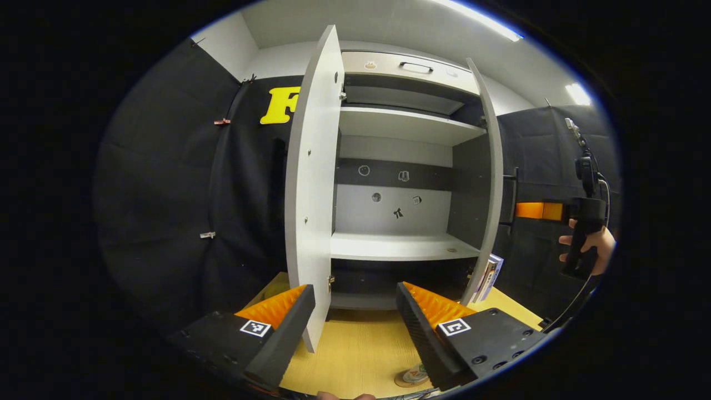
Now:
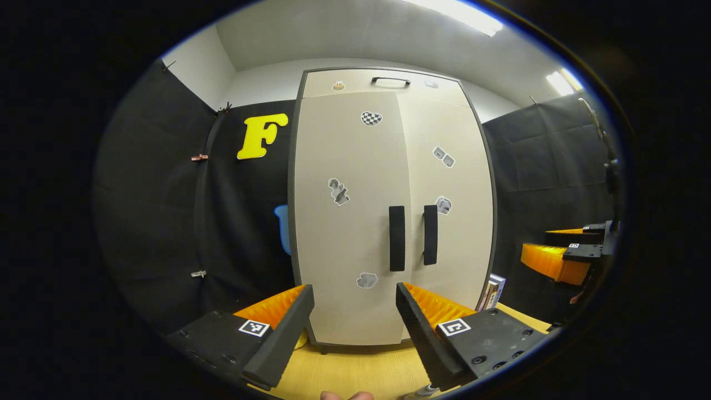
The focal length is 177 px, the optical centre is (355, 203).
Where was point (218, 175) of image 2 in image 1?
[239, 138]
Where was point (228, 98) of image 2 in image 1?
[252, 71]
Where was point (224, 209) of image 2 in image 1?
[241, 171]
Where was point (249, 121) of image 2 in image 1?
[274, 91]
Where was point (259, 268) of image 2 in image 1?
[269, 229]
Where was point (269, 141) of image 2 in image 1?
[292, 109]
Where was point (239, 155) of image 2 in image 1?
[262, 120]
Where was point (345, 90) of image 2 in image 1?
[375, 70]
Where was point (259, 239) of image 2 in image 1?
[273, 201]
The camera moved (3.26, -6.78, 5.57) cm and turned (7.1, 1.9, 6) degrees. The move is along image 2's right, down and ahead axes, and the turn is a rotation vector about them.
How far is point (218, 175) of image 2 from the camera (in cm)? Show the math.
In image 1: (239, 138)
Lens distortion: too large to triangulate
Depth by eye ≈ 76.4 cm
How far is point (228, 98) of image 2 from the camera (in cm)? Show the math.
In image 1: (252, 71)
Lens distortion: too large to triangulate
Depth by eye ≈ 80.4 cm
